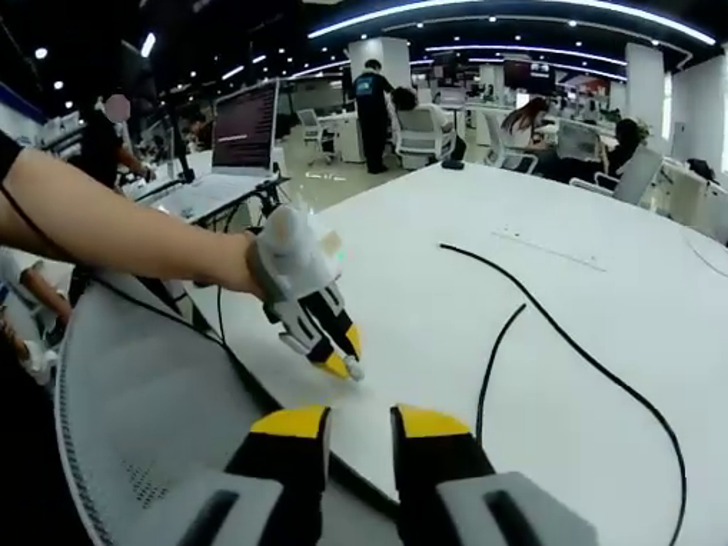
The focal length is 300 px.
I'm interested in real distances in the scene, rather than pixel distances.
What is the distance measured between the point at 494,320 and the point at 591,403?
0.199m

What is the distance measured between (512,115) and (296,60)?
4.595 m

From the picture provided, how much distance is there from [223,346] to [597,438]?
0.544 meters

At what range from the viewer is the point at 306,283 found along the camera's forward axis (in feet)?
0.898

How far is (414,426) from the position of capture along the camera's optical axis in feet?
0.288

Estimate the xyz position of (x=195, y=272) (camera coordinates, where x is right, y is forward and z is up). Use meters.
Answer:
(-0.180, 0.287, 0.001)

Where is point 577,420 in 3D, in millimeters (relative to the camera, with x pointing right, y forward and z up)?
(254, 261, -176)

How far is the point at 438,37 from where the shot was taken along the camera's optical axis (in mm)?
4200

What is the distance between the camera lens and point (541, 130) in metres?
2.112

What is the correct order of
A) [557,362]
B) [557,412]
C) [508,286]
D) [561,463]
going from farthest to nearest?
[508,286], [557,362], [557,412], [561,463]

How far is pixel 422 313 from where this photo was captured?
46.2 centimetres

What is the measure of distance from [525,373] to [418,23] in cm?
593.2

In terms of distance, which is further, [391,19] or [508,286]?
[391,19]

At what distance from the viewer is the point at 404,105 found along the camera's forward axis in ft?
7.889

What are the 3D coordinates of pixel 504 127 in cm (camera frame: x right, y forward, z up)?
(115.0, 209.0, 119.5)

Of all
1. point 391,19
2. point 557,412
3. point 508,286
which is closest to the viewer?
point 557,412

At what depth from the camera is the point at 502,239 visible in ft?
2.064

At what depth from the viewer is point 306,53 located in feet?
15.103

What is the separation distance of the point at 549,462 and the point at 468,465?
282 millimetres

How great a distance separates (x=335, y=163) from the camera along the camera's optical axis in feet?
14.856

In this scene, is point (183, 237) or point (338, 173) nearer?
point (183, 237)

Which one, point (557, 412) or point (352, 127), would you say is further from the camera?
point (352, 127)

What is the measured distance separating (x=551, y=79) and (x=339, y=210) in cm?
315.6
